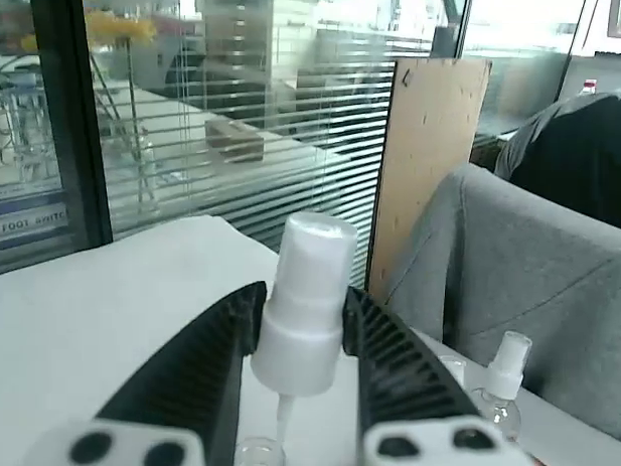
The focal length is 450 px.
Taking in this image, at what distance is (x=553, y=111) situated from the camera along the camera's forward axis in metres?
0.655

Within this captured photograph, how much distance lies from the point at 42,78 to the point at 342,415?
54.3 centimetres

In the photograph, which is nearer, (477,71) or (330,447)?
(330,447)

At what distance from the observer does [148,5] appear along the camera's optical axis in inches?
24.33

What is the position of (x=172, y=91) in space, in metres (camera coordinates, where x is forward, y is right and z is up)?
(0.690, -0.207, 0.214)

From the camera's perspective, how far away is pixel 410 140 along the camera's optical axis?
100.6 cm

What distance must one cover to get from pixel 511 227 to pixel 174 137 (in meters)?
0.525

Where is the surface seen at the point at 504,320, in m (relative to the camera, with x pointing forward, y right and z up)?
(0.438, 0.188, -0.085)

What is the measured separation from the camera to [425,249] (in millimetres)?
497

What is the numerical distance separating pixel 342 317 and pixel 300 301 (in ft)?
0.045

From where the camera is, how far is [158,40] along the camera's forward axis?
0.649 metres

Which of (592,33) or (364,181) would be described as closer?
(364,181)

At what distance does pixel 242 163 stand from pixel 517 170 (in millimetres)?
466

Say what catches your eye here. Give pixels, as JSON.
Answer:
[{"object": "window sign", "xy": [27, 227]}]

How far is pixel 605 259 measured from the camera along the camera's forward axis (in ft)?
1.145

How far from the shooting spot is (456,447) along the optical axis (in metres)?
0.074

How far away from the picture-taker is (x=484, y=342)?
46.4cm
